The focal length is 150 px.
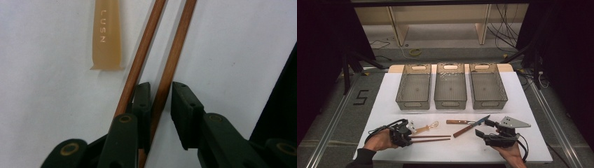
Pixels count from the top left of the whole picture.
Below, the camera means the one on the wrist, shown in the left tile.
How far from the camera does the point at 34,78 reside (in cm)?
10.8

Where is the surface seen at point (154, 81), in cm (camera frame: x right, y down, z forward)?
(0.4, -0.2, 11.0)

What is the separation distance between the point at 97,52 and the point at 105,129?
0.056 meters

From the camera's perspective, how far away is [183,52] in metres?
0.109

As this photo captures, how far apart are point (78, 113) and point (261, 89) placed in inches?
5.34

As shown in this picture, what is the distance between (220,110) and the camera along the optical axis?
112 mm

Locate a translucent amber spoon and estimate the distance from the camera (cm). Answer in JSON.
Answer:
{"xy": [106, 36], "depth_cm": 9.4}

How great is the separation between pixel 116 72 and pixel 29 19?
70 mm

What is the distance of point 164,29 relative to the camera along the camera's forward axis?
0.351 ft

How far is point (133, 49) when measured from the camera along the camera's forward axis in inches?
4.24

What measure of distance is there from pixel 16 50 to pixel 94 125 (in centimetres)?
7.6

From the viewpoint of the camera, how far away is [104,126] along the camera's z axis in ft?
0.367

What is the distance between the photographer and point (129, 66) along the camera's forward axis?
109mm

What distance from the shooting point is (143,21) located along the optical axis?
0.106 meters

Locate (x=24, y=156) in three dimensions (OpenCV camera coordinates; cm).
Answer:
(-9.2, 5.4, 11.2)
